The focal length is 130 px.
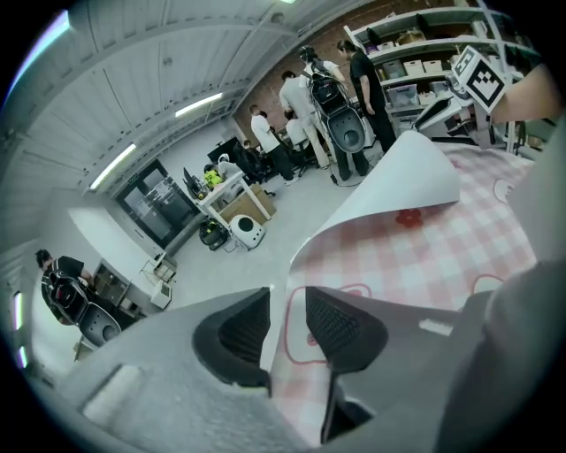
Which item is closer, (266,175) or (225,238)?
(225,238)

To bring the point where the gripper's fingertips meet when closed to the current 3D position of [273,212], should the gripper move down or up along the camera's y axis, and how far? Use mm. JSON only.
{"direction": "up", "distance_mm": 197}

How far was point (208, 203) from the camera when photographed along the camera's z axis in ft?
4.327

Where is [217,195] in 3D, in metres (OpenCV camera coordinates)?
(-0.731, -0.302, 1.363)

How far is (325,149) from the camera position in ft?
7.987

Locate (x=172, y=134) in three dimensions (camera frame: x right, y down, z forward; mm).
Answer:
(-3157, -2483, 2696)

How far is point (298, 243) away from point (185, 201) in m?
4.247

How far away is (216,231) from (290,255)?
1.315 m

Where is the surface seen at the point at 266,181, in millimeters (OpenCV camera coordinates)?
(-490, -1120, 3557)

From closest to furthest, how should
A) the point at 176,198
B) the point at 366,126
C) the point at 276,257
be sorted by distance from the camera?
the point at 276,257
the point at 366,126
the point at 176,198

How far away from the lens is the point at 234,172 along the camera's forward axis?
7.025ft

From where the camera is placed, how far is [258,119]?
1895 millimetres

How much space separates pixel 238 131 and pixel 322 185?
4.142m

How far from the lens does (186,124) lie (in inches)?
101.55

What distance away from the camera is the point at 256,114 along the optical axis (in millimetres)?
1921

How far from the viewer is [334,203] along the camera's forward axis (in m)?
1.450

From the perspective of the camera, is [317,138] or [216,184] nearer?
[216,184]

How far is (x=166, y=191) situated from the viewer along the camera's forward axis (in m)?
3.330

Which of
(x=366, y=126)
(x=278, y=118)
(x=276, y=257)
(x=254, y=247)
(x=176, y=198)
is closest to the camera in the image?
(x=276, y=257)

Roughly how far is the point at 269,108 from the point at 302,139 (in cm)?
195.9

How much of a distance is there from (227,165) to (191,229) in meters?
2.923

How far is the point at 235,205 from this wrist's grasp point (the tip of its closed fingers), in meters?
1.611

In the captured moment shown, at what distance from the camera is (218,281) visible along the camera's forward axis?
56.14 inches

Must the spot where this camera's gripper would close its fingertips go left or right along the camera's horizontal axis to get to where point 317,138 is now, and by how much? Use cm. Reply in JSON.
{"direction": "right", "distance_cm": 57.3}

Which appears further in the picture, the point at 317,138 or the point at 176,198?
the point at 176,198

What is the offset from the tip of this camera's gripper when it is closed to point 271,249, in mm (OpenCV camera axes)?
(-153, 234, 1307)

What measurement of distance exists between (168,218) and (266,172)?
3468mm
